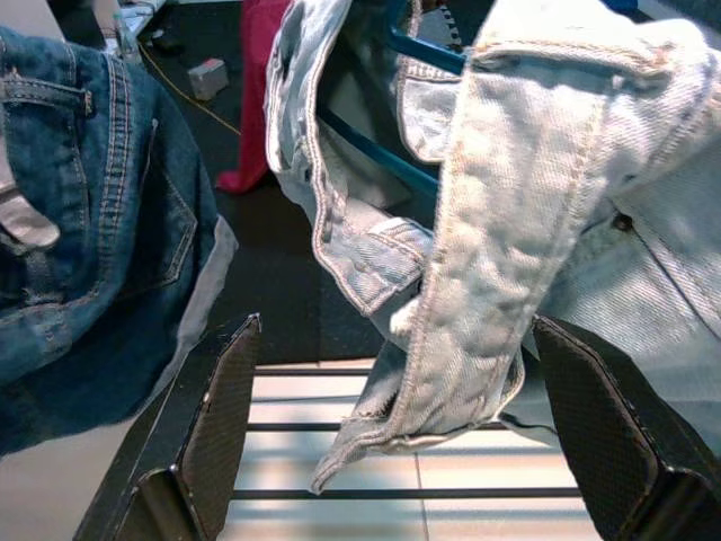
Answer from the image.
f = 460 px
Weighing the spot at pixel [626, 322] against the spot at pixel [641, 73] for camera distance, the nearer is the spot at pixel [641, 73].
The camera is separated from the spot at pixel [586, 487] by 8.8 centimeters.
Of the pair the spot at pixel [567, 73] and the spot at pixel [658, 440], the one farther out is the spot at pixel [567, 73].
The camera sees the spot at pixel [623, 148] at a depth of 10.4 centimeters.
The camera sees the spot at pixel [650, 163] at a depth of 10.8 centimeters.
